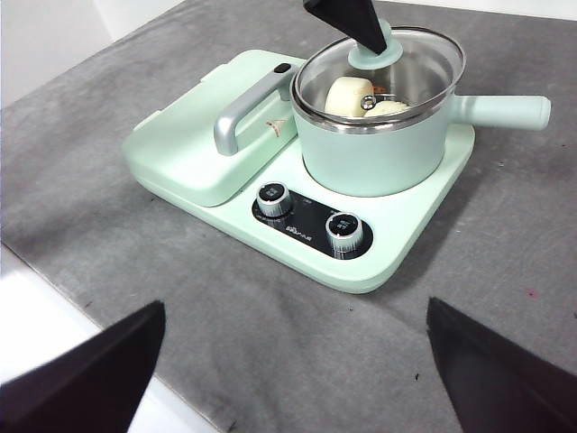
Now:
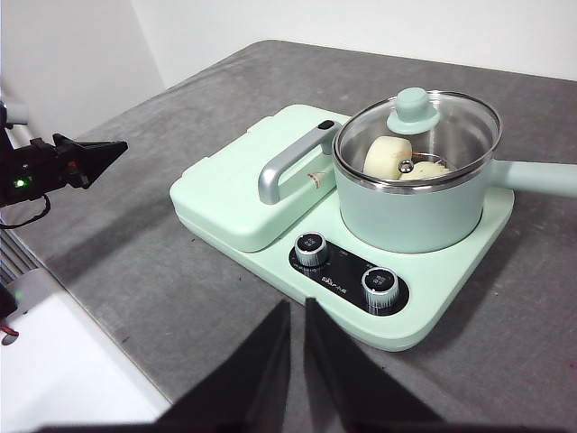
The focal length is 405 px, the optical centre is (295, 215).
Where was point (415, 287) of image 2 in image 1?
[378, 229]
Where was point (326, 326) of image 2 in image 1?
on the gripper
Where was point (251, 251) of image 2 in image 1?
[212, 205]
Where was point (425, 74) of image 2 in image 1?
[385, 15]
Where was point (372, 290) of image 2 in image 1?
[337, 235]
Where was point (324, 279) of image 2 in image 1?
[288, 228]
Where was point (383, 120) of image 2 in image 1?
[343, 60]
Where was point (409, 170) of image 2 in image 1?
[372, 106]
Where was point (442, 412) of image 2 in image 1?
[408, 347]
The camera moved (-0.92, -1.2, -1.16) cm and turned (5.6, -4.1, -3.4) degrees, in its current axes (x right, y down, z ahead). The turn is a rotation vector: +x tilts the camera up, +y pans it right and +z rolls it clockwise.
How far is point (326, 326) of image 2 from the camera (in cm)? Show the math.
In image 1: it moves with the camera, so can't triangulate
Depth ~ 10.2 cm
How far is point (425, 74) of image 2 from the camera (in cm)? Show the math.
In image 1: (385, 15)
Lens distortion: small
Corrected for the turn = (385, 15) rotated by (-5.6, 4.1, 3.4) degrees = (422, 65)
Disparity in y = 65 - 74 = -9 px, too small to triangulate
Depth ~ 80.6 cm
